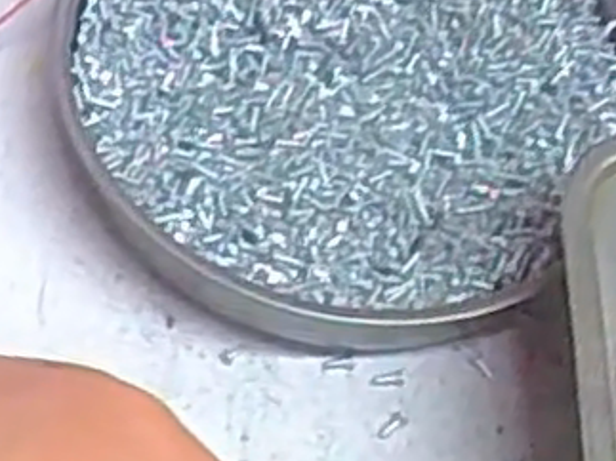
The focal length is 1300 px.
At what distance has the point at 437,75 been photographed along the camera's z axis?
0.312 m

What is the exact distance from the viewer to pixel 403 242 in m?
0.289

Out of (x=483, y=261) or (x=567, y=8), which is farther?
(x=567, y=8)

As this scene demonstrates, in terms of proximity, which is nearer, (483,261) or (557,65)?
(483,261)

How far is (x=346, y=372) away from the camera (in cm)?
28.5

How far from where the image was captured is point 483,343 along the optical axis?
29.2 cm

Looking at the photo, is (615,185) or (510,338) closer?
(615,185)

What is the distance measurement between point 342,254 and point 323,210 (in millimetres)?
11

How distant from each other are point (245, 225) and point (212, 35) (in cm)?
5.2

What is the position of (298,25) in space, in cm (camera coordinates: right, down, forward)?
(-0.2, -5.0, 31.4)

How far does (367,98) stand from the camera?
0.308 meters

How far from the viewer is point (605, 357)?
0.811 feet

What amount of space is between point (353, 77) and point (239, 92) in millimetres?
28

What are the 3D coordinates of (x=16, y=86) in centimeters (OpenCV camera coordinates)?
(-7.0, -3.5, 30.6)

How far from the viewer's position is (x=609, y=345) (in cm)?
24.9

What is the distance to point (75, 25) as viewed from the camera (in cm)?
29.8

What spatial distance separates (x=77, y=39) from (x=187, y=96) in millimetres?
29

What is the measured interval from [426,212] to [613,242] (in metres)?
0.049

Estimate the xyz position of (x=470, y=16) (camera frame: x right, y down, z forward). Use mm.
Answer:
(40, -53, 319)

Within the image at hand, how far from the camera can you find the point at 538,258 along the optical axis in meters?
0.280

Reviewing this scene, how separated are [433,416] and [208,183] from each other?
7.1 cm
